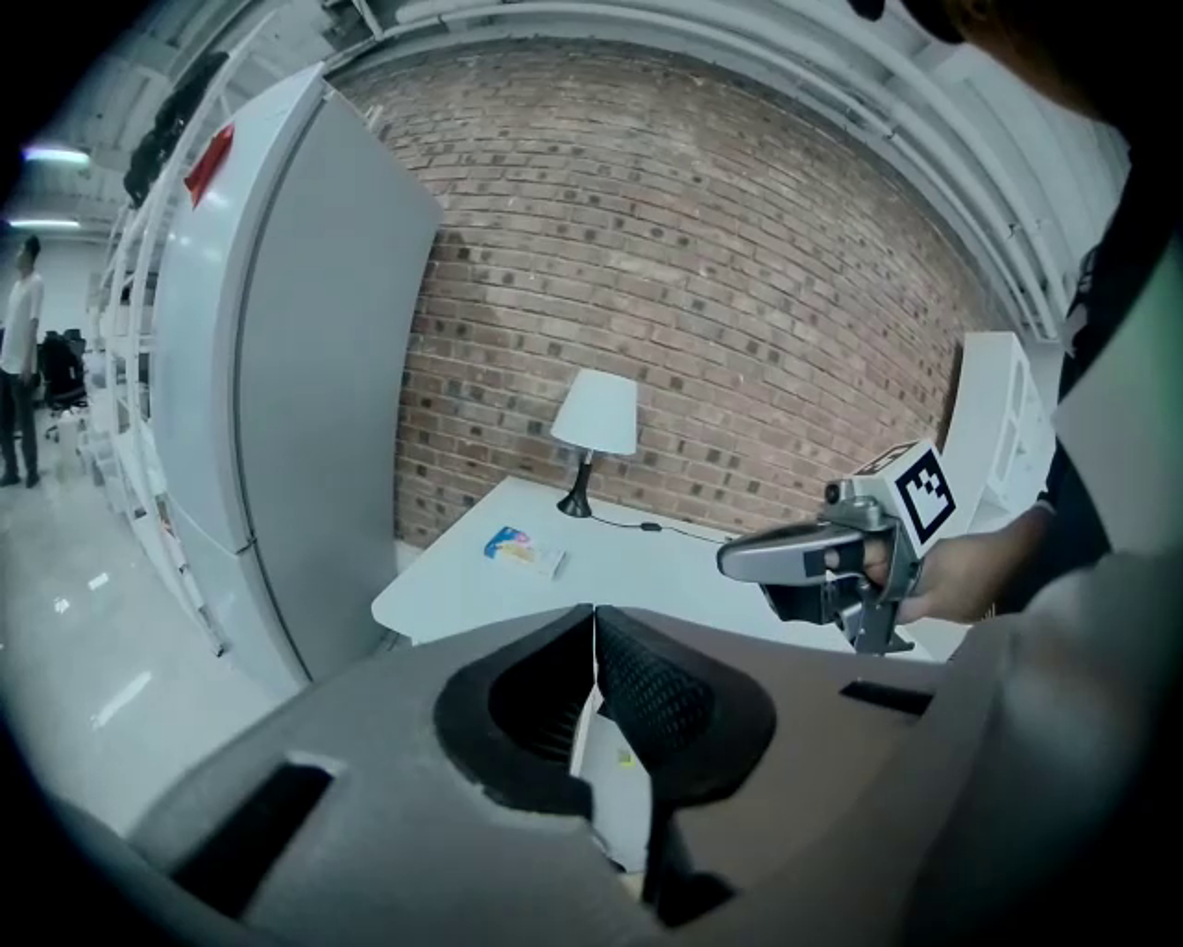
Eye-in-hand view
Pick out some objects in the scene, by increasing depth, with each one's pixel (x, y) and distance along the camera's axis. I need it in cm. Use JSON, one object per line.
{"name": "colorful booklet", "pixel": [512, 546], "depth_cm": 49.2}
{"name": "white table lamp", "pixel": [597, 413], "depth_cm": 61.2}

